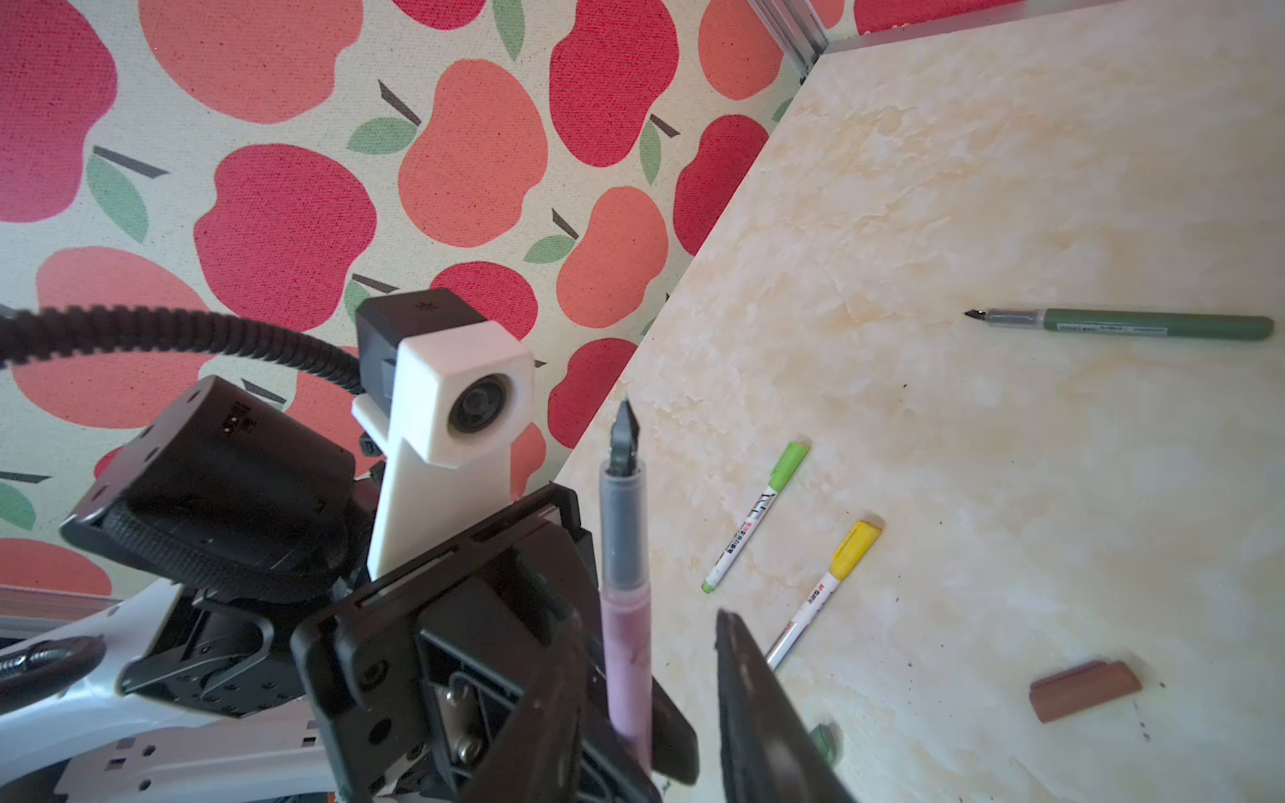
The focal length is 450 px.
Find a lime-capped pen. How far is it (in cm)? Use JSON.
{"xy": [796, 450], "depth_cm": 35.9}
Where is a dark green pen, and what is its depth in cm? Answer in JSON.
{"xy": [1153, 324], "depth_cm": 22.9}
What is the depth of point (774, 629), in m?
0.328
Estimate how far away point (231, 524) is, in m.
0.154
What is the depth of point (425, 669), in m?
0.130
